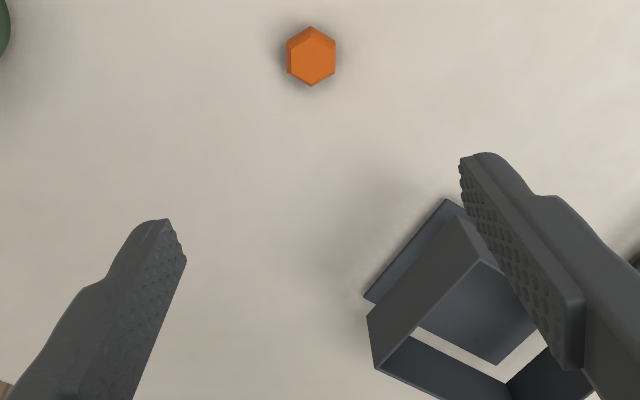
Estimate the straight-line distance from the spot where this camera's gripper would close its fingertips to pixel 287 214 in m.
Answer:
0.235

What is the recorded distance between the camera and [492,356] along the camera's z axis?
0.432 metres

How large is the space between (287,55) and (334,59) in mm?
29

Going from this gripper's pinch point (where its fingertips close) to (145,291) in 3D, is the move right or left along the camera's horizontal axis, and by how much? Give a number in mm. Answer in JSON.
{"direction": "left", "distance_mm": 39}

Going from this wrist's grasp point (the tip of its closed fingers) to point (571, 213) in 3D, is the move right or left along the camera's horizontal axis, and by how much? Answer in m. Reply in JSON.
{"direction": "right", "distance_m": 0.050}

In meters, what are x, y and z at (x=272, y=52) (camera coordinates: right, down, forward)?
(-0.031, -0.097, 0.313)

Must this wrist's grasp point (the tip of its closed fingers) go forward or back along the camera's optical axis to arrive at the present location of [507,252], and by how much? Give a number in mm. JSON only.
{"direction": "back", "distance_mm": 37}

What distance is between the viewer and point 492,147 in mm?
347

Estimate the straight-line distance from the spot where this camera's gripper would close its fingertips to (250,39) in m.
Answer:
0.209

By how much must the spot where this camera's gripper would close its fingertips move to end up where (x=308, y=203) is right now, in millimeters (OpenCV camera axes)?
(-8, -1, 230)

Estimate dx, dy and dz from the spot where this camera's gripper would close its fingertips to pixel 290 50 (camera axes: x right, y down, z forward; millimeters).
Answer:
(-17, -95, 157)

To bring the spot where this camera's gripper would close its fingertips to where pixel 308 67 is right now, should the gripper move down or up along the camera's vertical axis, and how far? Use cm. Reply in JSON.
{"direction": "up", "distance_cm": 8.5}

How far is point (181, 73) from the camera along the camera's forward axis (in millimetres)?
318

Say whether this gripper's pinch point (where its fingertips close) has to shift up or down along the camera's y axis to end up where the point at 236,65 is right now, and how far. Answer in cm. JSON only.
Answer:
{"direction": "up", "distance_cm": 9.2}

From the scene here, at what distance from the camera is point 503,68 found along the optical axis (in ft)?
1.053

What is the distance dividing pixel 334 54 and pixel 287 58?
0.029m

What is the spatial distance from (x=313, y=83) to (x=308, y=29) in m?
0.033

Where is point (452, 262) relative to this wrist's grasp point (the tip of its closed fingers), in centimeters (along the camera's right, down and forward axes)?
(8.7, 3.7, 17.6)

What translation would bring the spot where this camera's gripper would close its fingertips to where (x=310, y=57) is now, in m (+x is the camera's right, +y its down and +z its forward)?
(-0.005, -0.091, 0.159)

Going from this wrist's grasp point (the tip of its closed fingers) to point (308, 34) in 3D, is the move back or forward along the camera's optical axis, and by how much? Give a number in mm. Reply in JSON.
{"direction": "forward", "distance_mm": 157}
